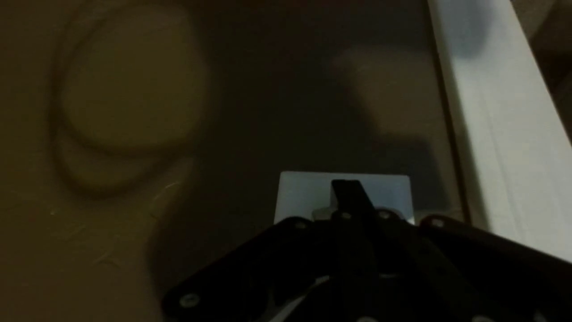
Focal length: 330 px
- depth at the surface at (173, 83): 10 inches
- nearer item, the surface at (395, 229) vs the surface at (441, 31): The surface at (395, 229)
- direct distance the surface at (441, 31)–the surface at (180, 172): 8 inches
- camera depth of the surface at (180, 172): 9 inches
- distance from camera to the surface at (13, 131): 10 inches
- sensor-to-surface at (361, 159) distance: 8 inches
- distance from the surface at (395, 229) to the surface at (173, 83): 8 inches
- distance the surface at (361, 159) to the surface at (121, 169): 6 inches
